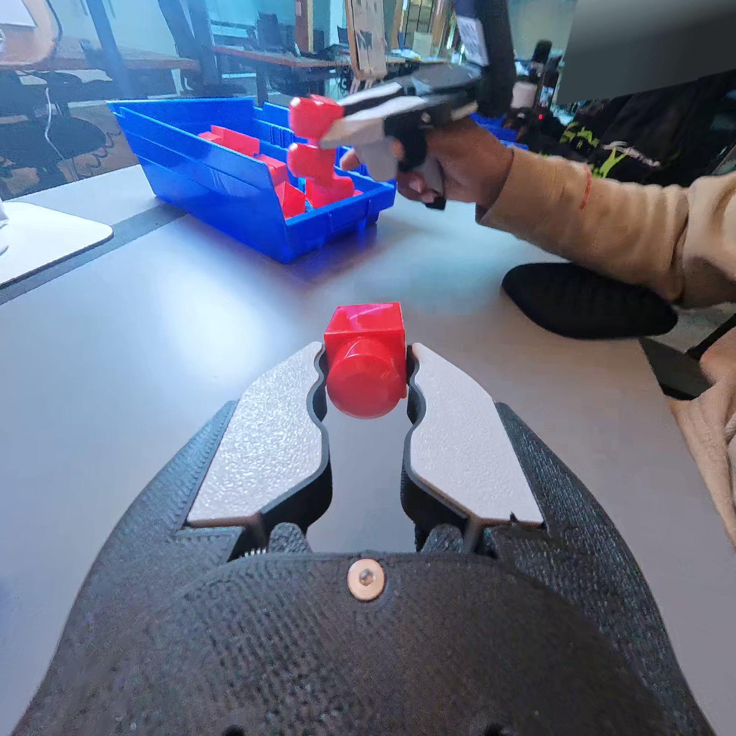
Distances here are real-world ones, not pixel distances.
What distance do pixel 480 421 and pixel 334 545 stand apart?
122 mm

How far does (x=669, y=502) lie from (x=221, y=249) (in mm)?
461

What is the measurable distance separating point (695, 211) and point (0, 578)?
58.2 cm

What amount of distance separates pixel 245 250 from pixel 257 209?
2.61 inches

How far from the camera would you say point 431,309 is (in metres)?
0.325

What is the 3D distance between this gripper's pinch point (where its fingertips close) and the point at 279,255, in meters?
0.252

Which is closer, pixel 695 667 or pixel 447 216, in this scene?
pixel 695 667

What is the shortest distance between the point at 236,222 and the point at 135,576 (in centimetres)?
38.1

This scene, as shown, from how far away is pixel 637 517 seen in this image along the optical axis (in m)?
0.193

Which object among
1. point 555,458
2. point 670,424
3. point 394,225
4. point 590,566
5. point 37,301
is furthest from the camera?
point 394,225

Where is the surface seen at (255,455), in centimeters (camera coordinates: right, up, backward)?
(-2.8, -2.2, -7.6)

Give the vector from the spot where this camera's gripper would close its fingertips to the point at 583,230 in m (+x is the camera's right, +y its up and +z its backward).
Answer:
(0.230, 0.139, -0.186)

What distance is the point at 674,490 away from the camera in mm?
209

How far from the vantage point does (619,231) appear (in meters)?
0.326

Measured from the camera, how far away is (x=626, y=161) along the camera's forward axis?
720 millimetres

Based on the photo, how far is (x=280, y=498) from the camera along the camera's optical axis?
0.066 m

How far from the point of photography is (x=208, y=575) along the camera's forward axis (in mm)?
50

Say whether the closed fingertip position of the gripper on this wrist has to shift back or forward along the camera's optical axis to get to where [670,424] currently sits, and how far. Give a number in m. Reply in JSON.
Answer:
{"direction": "forward", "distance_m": 0.103}

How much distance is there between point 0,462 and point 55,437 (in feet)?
0.082

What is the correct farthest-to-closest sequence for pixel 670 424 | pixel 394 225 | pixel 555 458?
pixel 394 225 → pixel 670 424 → pixel 555 458

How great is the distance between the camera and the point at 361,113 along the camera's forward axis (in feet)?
0.865

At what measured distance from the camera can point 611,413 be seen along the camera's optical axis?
25.1 centimetres

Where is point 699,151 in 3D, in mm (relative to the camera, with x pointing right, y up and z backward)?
(756, 494, -704)

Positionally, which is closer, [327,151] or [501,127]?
[327,151]

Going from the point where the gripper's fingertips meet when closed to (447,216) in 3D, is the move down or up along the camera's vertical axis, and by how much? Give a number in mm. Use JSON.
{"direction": "up", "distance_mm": 245}

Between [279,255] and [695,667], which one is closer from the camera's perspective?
[695,667]

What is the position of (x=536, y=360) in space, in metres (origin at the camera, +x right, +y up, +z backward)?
(0.156, 0.007, -0.286)
